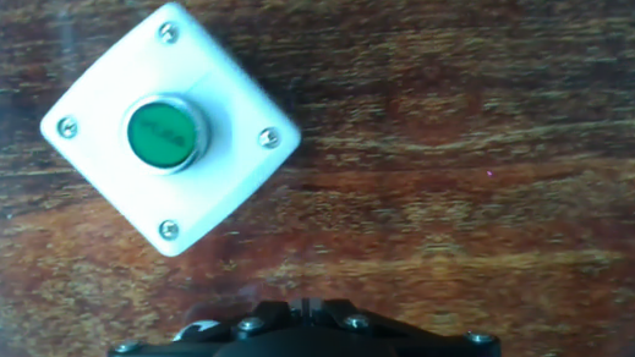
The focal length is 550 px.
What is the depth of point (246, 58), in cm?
27.5
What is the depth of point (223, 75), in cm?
20.3
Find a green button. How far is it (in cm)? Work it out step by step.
Location: (162, 128)
Opposite edges: (127, 135), (196, 135)
Span in the image = 196 - 127 = 69 px
Actual span ≈ 2.4 cm
Distance = focal length · actual span / span in the image = 550 · 2.4 / 69 = 19.1 cm
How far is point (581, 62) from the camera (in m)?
0.28
